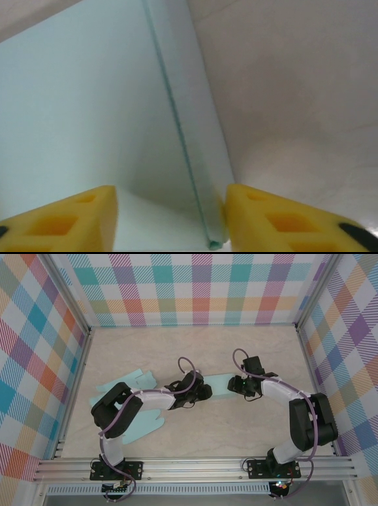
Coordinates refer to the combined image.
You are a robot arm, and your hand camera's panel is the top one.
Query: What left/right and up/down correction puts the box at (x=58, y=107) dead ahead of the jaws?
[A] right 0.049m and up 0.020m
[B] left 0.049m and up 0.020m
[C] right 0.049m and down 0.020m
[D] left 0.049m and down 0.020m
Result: B
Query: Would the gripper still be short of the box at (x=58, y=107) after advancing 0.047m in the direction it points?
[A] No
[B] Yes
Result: A
